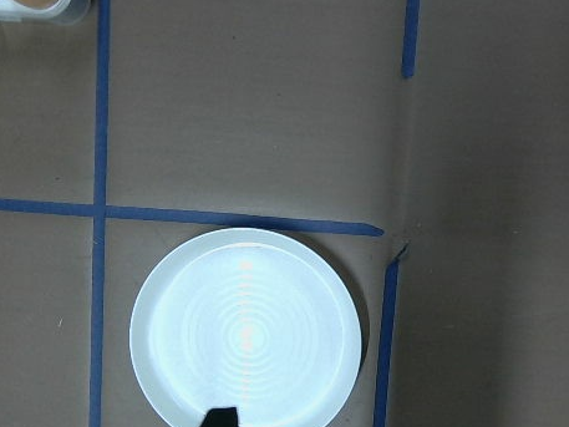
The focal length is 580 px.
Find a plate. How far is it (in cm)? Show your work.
Pixel: (245, 323)
Edge pixels: (135, 306), (356, 372)
Size in pixels = √((356 - 135)² + (372 - 306)²) = 231 px
Physical size ≈ 18.1 cm
Distance from the camera = focal length × physical size / size in pixels = 580 × 18.1 / 231 = 45.4 cm
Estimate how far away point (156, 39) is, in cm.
44.2
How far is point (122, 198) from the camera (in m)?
0.457
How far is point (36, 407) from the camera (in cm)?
47.9
